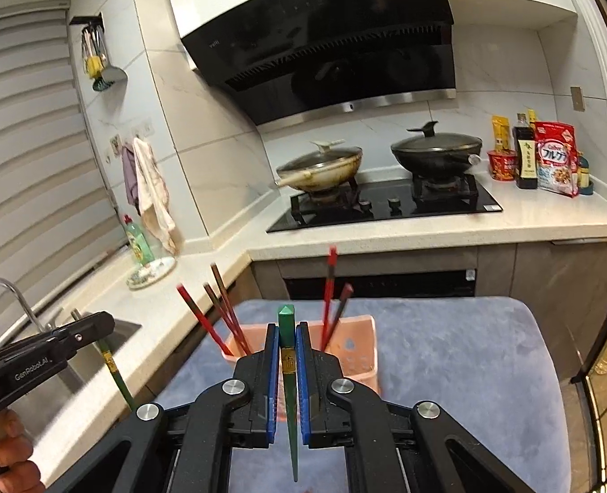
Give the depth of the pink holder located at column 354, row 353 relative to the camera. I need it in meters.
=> 0.347
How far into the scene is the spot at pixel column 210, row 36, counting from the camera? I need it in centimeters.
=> 71.9
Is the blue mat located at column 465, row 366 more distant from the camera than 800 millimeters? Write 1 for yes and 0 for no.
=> 0
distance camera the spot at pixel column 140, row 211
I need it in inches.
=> 32.9
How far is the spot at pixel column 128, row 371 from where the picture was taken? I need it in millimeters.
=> 435
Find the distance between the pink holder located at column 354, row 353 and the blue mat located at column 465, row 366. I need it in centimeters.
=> 19.5
